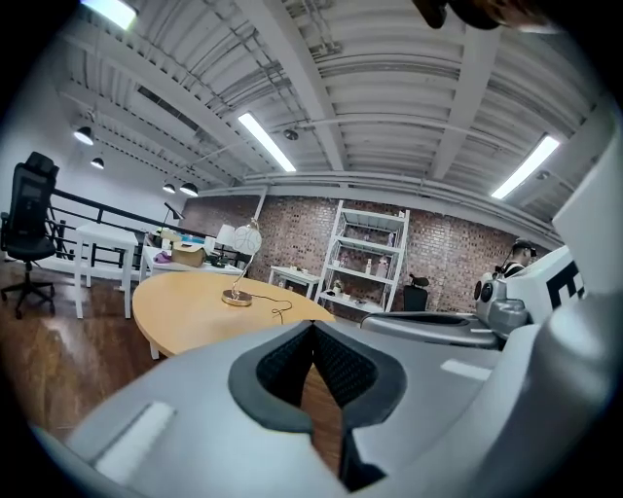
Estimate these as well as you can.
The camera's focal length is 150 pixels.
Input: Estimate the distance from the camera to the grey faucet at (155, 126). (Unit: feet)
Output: not in this picture
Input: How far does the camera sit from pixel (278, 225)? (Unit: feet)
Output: 10.7
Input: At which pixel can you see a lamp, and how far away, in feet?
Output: (247, 241), 1.9 feet
